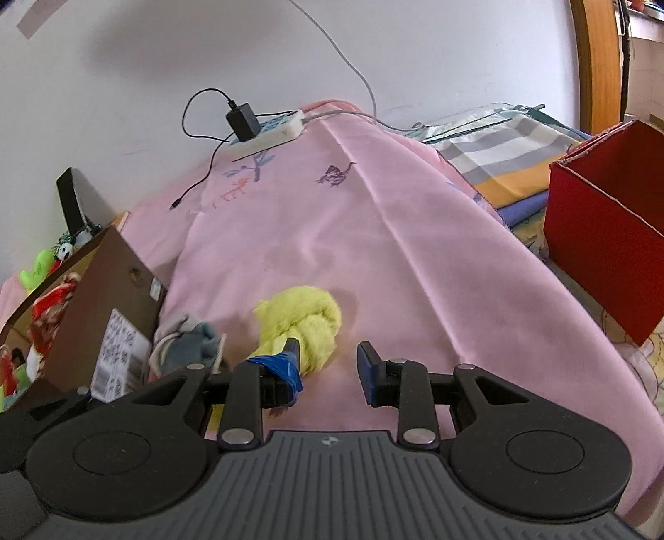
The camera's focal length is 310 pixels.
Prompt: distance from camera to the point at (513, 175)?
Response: ~40.9 cm

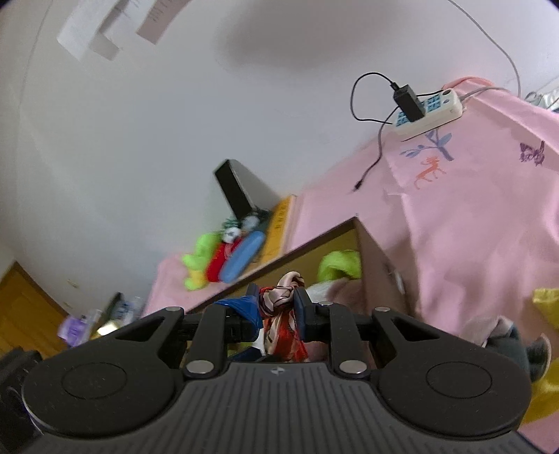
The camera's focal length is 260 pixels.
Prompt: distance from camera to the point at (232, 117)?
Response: ~61.8 cm

